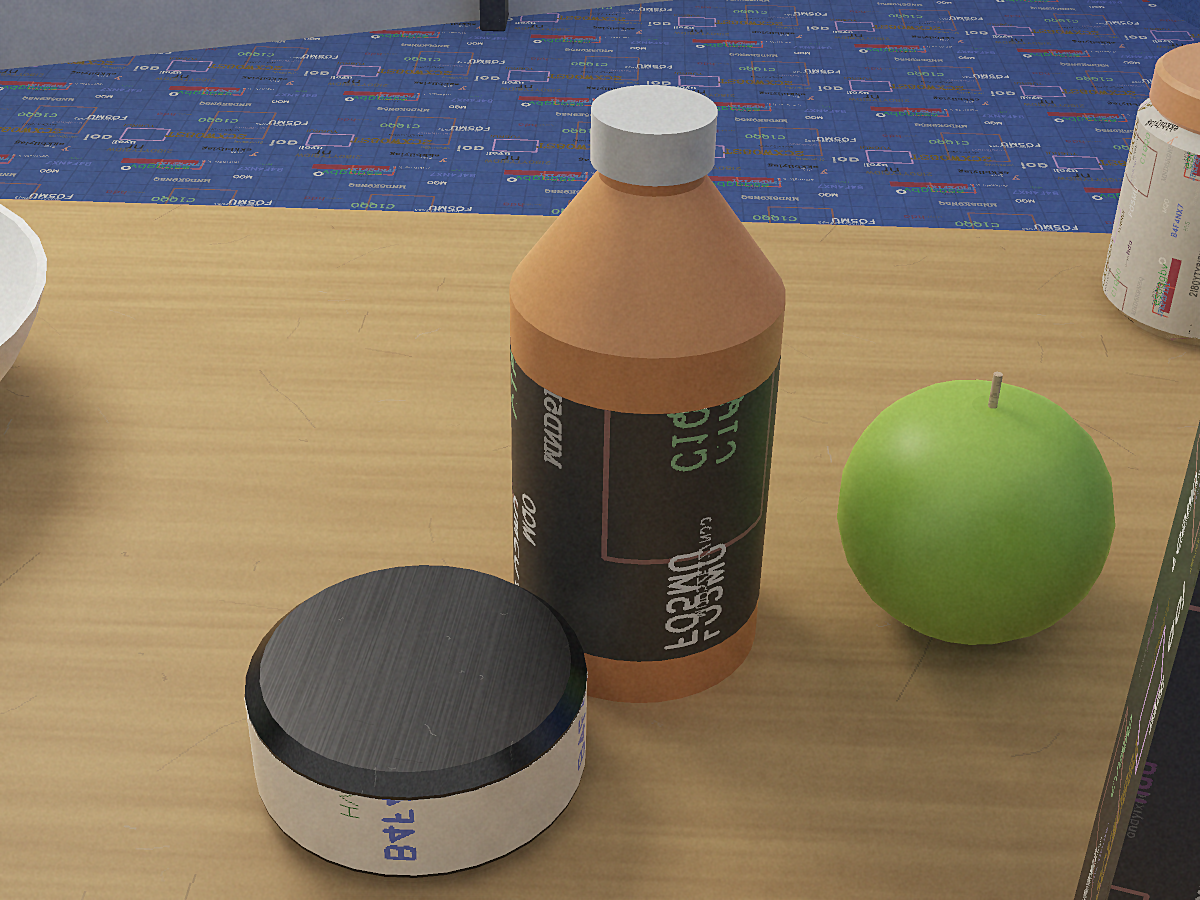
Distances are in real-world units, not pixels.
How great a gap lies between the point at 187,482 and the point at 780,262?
0.260m

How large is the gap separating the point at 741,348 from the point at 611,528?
58mm

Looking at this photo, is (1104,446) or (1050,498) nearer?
(1050,498)

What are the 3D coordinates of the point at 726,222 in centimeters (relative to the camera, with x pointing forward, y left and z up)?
(40.2, -3.1, 5.5)

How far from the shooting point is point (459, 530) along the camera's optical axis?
0.515 metres

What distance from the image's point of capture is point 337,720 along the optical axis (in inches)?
15.52

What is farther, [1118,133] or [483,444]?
[1118,133]

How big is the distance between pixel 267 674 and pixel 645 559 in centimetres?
9.9

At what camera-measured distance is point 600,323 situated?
0.393m

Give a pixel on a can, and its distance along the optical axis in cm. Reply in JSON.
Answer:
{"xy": [417, 720], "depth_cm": 39.5}

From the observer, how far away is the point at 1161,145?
0.587 m

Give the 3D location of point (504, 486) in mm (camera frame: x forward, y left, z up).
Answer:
(535, 31, -12)

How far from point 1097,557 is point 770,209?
2.423 meters

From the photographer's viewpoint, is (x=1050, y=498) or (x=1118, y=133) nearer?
(x=1050, y=498)

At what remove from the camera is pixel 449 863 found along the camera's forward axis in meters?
0.394

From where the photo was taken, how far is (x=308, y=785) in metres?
0.386

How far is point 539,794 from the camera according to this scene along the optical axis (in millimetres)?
398

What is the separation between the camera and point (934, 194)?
288.4 centimetres
